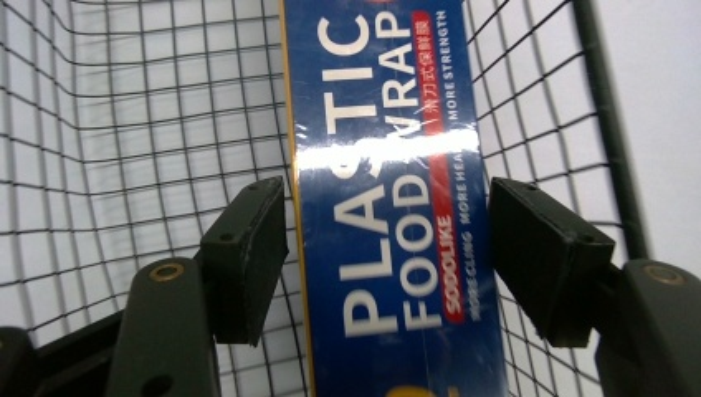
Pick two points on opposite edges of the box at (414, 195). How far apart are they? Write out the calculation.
Physical size ~ 4.5 cm
Edge pixels: (296, 207), (482, 189)
Size in the image = sqrt((482 - 296)**2 + (207 - 189)**2) = 187 px
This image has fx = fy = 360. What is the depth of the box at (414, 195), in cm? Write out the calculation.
Depth = focal length * physical size / size in the image = 360 * 4.5 / 187 = 8.7 cm
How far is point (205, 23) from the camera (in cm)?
15.9
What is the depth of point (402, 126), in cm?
8.6
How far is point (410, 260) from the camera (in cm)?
9.1
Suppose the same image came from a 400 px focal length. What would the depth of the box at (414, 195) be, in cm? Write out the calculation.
Depth = focal length * physical size / size in the image = 400 * 4.5 / 187 = 9.6 cm
